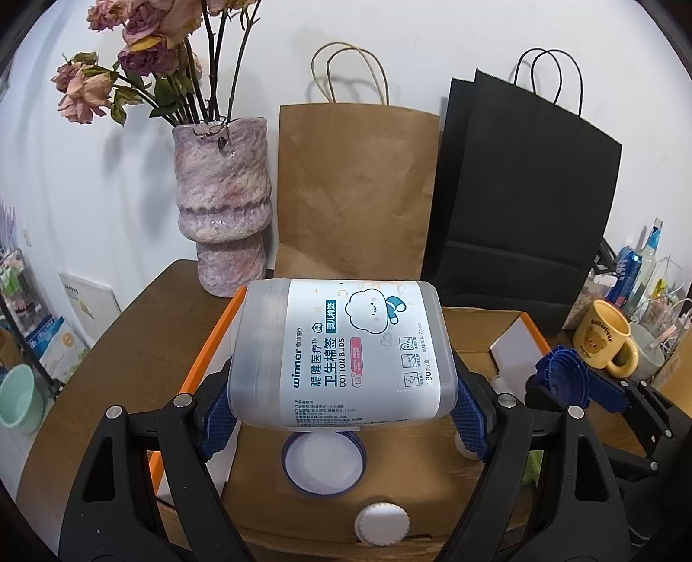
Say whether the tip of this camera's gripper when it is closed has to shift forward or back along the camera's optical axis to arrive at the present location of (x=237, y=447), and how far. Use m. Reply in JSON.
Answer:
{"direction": "forward", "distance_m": 0.048}

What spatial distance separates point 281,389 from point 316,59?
382 mm

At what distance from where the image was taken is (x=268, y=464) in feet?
0.560

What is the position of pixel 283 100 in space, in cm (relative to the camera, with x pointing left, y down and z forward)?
(8.5, -24.3, 30.9)

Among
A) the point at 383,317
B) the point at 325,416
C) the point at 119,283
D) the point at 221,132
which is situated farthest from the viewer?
the point at 119,283

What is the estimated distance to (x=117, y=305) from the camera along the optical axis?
0.575 metres

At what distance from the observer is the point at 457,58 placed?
0.249 m

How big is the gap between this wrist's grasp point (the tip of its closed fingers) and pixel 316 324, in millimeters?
39

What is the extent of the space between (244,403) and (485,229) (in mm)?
287

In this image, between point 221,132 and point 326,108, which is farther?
point 326,108

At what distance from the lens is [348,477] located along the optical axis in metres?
0.167

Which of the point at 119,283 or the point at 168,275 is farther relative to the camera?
the point at 119,283

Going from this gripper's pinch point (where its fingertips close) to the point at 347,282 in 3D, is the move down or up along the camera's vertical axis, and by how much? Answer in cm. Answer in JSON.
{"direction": "up", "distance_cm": 3.1}

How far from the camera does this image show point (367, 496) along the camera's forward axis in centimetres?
15.5

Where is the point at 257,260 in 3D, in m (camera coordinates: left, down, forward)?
(0.122, -0.019, 0.361)

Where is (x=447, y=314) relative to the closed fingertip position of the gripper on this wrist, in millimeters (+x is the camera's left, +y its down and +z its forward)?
(-112, 9, 142)

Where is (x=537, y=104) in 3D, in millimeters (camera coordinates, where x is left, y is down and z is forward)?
(-215, -188, 190)

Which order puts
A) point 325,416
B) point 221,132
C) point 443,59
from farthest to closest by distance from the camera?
point 443,59
point 221,132
point 325,416

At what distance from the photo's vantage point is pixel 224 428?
7.0 cm

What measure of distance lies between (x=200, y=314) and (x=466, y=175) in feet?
1.197

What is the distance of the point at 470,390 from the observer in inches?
3.05

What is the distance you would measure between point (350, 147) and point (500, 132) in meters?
0.173

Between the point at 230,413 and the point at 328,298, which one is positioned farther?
the point at 328,298

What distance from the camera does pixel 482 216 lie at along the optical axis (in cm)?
26.2

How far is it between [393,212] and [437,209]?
0.055 m

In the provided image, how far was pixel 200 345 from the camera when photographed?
0.899ft

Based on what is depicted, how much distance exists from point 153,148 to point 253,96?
8.64 inches
